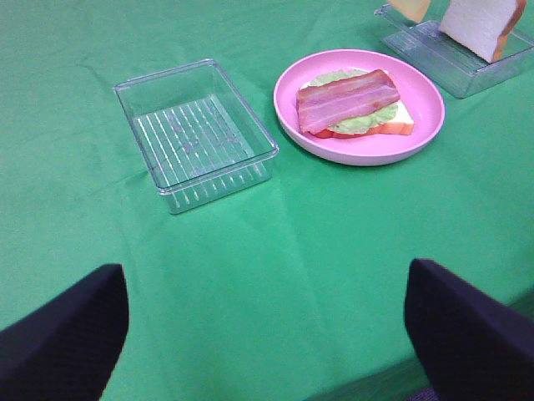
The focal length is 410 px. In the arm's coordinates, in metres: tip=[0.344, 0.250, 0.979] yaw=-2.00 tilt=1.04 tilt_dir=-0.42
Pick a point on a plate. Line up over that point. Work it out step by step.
Plate: pixel (377, 149)
Where the gripper would land: below the picture
Gap right in the picture ≈ 0.140 m
Gap up in the picture ≈ 0.293 m
Picture right, in the arm's axes = (cos(yaw), sin(yaw)) = (cos(-2.00), sin(-2.00)) = (-0.416, -0.909)
Picture up, in the arm's axes = (-sin(yaw), cos(yaw)) = (0.909, -0.416)
Move = gap right × picture right + gap up × picture up = 0.140 × (-0.416, -0.909) + 0.293 × (0.909, -0.416) = (0.208, -0.249) m
Target = tip + move = (0.344, 0.250) + (0.208, -0.249) = (0.552, 0.001) m
Length of the move = √(0.208² + (-0.249)²) = 0.324 m
Lined up to begin with (within 0.02 m)? 0.324 ≥ 0.02, so no
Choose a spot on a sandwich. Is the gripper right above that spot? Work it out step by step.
Sandwich: pixel (344, 104)
Where the gripper would land: below the picture
Gap right in the picture ≈ 0.101 m
Gap up in the picture ≈ 0.342 m
Picture right, in the arm's axes = (cos(yaw), sin(yaw)) = (cos(-2.00), sin(-2.00)) = (-0.416, -0.909)
Picture up, in the arm's axes = (-sin(yaw), cos(yaw)) = (0.909, -0.416)
Move = gap right × picture right + gap up × picture up = 0.101 × (-0.416, -0.909) + 0.342 × (0.909, -0.416) = (0.269, -0.234) m
Target = tip + move = (0.344, 0.250) + (0.269, -0.234) = (0.613, 0.016) m
Length of the move = √(0.269² + (-0.234)²) = 0.357 m
Lined up (within 0.02 m)? 0.357 ≥ 0.02, so no
